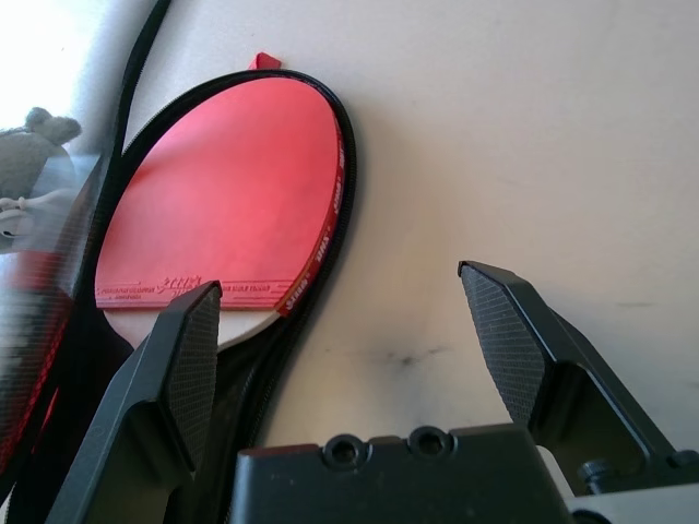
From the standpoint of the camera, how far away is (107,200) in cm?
29.5

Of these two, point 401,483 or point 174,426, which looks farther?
point 174,426

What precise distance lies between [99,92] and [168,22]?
84mm

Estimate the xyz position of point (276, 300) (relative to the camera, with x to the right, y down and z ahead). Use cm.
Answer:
(-2.9, 1.8, 19.2)

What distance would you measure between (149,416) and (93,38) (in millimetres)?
411

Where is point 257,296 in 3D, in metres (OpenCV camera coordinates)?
(-0.039, 0.016, 0.197)

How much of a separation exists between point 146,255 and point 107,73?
19.2cm

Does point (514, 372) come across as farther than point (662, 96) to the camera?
No

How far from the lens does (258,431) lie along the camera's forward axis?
188 millimetres

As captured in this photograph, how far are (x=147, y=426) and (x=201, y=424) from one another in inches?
0.83

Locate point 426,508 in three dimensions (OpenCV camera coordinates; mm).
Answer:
(11, 31, 54)

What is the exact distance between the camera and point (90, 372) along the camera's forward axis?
0.244 metres

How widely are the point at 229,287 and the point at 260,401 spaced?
0.179ft

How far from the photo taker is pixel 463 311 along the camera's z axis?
17.8 cm

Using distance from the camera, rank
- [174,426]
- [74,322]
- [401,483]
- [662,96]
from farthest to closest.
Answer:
[74,322] > [662,96] > [174,426] > [401,483]

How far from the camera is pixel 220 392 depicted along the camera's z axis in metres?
0.191

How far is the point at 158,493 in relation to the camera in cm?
8.6

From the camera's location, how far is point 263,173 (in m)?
0.229

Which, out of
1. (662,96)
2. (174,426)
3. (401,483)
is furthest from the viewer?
(662,96)

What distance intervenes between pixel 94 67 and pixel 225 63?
13.0 cm

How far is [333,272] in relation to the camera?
0.208 m

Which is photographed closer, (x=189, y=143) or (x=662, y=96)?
(x=662, y=96)

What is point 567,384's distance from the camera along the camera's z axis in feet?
0.277
